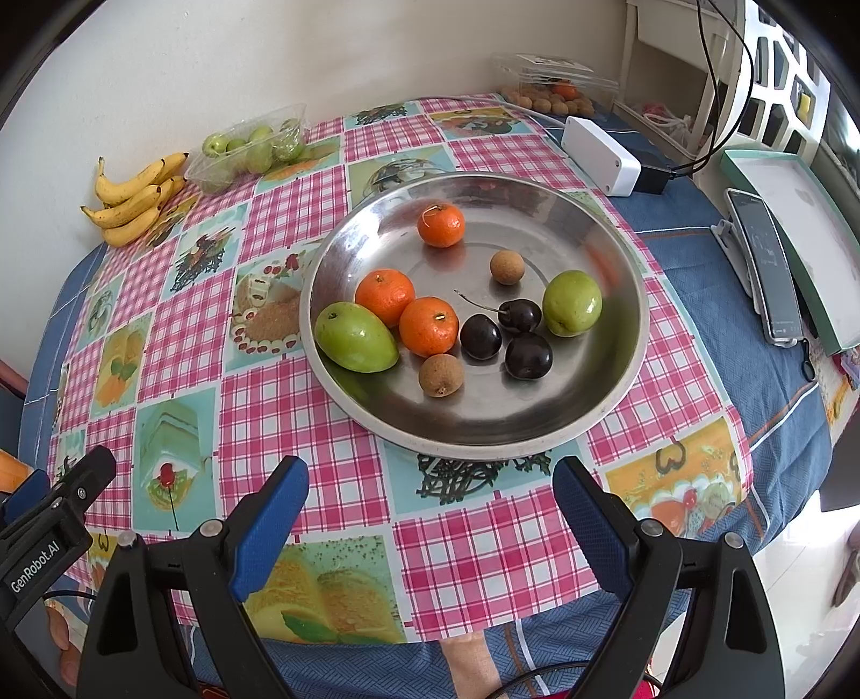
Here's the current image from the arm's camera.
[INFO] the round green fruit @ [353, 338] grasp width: 1.4 in
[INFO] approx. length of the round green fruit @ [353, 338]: 2.0 in
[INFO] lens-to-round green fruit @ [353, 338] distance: 7.1 in
